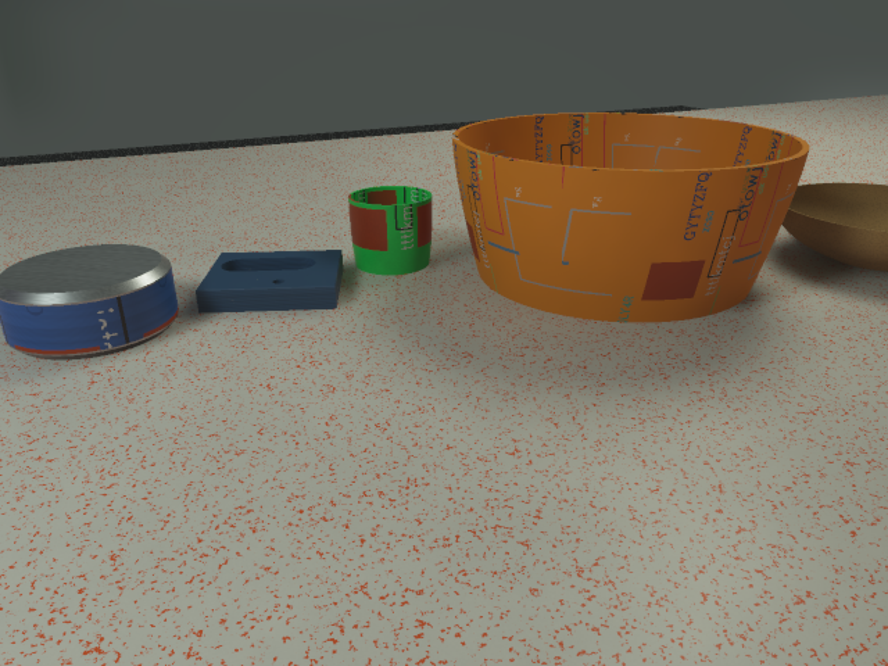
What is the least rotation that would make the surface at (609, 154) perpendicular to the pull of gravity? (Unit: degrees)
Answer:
about 80 deg
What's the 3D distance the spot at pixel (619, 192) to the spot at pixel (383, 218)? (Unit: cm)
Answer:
about 15.5cm
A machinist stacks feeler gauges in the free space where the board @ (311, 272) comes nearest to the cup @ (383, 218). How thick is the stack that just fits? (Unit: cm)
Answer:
about 0.8cm
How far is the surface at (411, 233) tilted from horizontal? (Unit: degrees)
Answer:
about 88 deg
